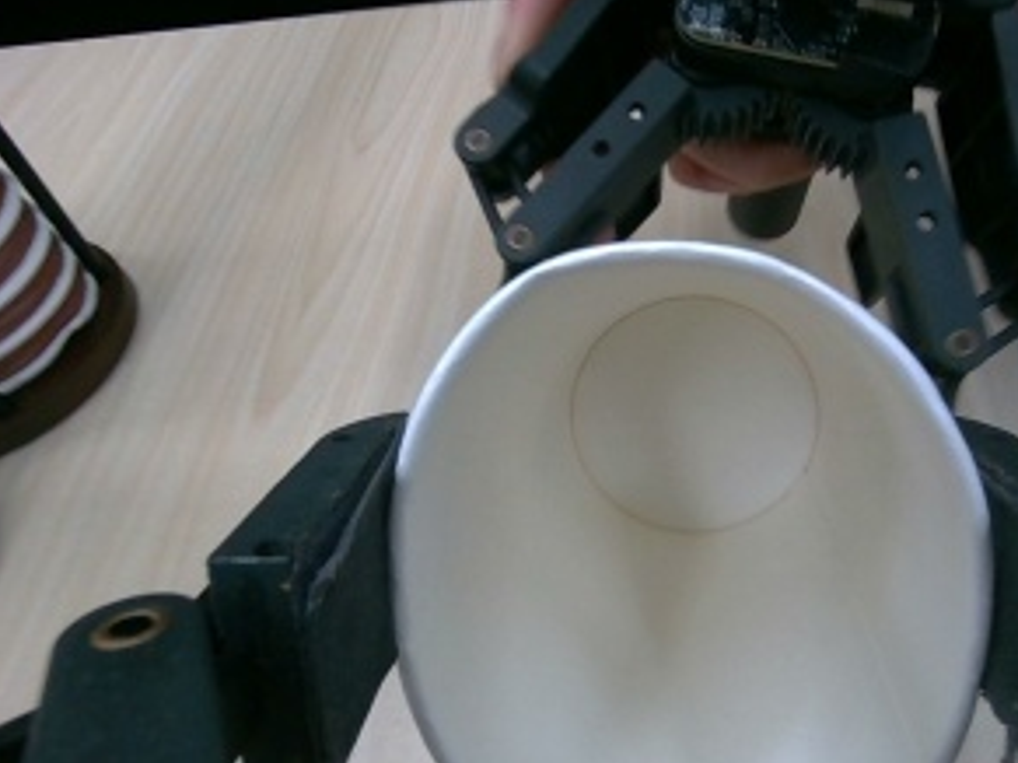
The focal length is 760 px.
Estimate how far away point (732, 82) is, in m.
0.15
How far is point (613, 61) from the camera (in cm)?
15.7
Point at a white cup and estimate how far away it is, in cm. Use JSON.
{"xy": [694, 519], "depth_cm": 13.3}
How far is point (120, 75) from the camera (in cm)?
41.2
